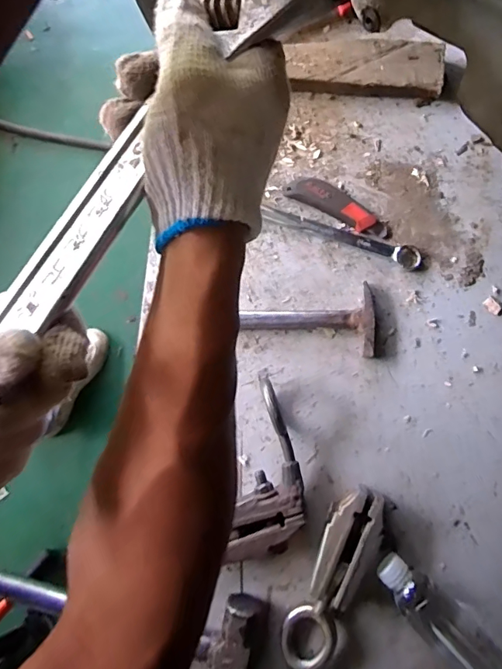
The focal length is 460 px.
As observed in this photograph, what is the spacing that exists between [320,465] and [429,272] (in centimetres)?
29.0

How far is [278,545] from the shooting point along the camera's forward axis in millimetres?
542

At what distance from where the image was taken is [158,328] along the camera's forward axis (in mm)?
242

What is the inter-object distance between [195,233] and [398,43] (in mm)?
572

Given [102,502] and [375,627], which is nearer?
[102,502]

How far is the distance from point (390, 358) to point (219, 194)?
0.43 m

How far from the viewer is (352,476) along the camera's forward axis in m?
0.56

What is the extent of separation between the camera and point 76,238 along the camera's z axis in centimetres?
24.3

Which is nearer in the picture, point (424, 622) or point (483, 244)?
point (424, 622)

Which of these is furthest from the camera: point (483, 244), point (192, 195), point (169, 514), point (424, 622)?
point (483, 244)

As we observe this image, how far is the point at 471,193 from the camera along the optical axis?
594mm

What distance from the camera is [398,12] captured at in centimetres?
25.9

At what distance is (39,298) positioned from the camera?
245 mm

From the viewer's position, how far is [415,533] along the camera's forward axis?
55.3cm

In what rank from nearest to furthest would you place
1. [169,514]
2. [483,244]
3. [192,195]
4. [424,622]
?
[192,195]
[169,514]
[424,622]
[483,244]

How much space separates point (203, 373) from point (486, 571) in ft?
1.61

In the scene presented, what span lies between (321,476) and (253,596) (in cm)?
15.5

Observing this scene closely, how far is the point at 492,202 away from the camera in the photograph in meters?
0.59

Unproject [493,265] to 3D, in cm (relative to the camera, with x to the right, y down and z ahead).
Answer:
(32.9, -9.4, 57.8)

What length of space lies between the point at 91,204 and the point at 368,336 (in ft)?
1.34

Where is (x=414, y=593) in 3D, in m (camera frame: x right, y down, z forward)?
(0.184, 0.283, 0.514)

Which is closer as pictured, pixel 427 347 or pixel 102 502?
pixel 102 502

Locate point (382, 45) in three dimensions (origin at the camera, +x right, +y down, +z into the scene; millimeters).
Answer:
(188, -412, 598)
